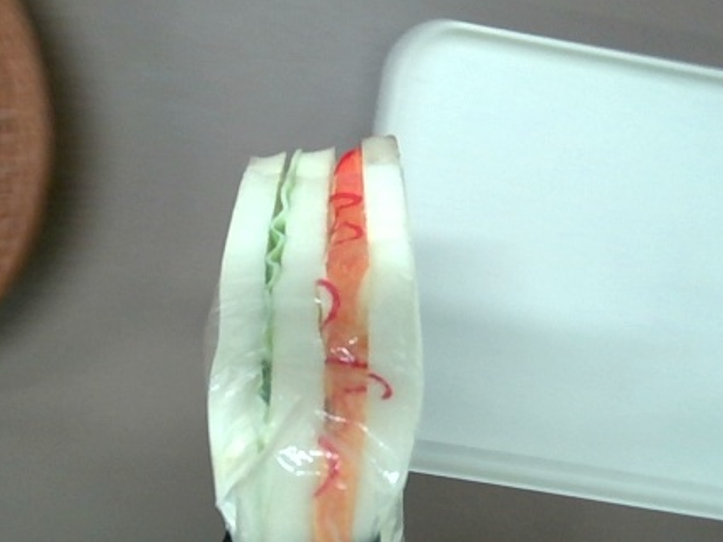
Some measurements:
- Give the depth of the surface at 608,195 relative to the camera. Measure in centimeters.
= 39.1
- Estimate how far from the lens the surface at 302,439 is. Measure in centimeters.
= 13.0
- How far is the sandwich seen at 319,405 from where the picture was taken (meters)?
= 0.133
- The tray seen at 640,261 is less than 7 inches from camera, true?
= No.
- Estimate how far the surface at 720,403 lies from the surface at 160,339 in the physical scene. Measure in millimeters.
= 356
